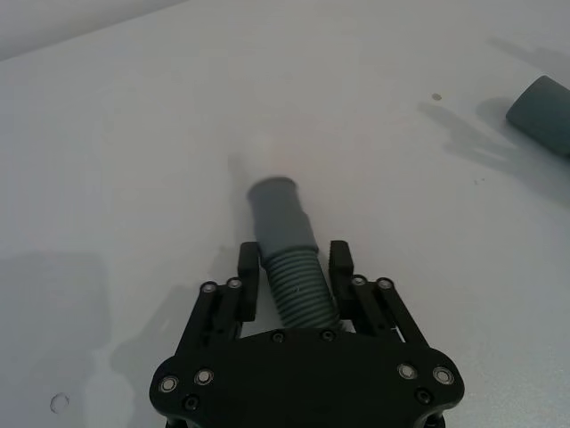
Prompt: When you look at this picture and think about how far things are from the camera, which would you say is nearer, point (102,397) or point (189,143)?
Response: Point (102,397) sits closer.

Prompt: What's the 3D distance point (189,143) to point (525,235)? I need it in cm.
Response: Looks like 20.4 cm.

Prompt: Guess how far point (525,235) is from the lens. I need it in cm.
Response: The camera is 18.6 cm from point (525,235).

